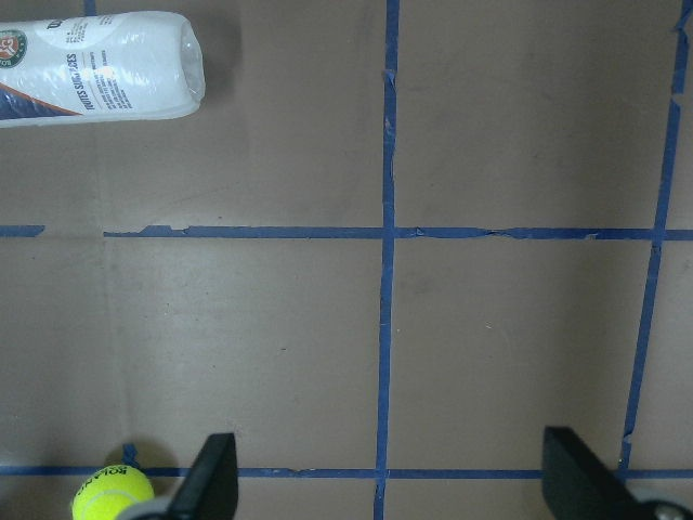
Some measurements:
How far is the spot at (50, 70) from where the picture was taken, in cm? ~34.0 cm.
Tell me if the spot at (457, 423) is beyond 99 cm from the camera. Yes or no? No.
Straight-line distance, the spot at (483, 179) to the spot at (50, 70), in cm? ~33.6 cm.
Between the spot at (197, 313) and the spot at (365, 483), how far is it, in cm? ~23.4 cm.
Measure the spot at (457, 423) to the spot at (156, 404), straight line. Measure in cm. ~28.7 cm.
